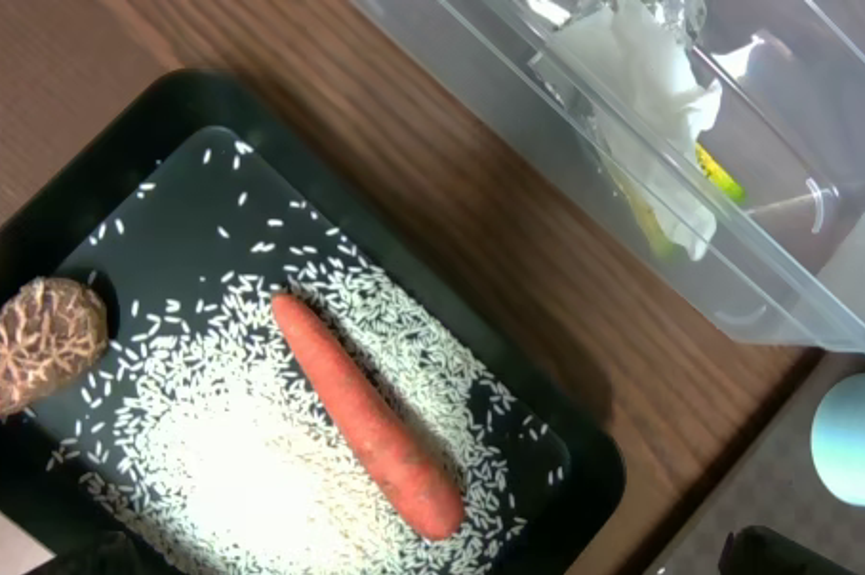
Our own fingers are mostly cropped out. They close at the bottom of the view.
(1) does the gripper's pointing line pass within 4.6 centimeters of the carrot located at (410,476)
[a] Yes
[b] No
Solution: b
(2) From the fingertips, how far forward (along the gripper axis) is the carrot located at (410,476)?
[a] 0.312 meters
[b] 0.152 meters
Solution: b
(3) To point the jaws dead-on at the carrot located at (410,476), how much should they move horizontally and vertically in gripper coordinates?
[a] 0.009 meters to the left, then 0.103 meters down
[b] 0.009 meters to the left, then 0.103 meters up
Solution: a
